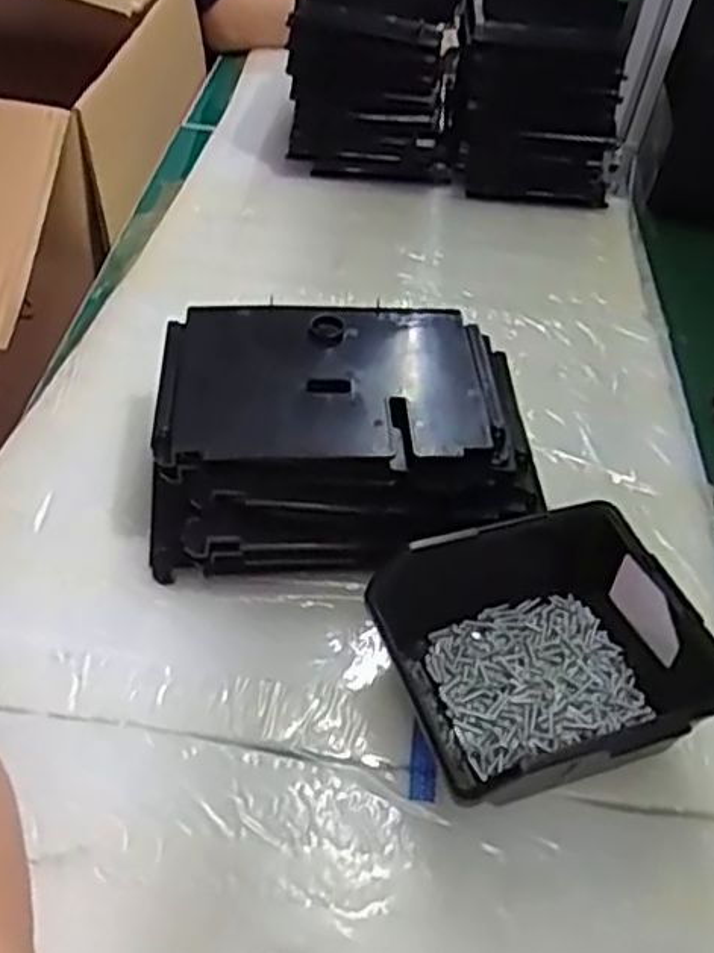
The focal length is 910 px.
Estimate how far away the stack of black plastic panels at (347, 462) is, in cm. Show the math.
Opposite edges: (151, 450), (531, 450)
True size ≈ 21.4 cm
Size in pixels = 531 − 151 = 380 px
Distance = focal length × true size ÷ size in pixels = 910 × 21.4 ÷ 380 = 51.2 cm
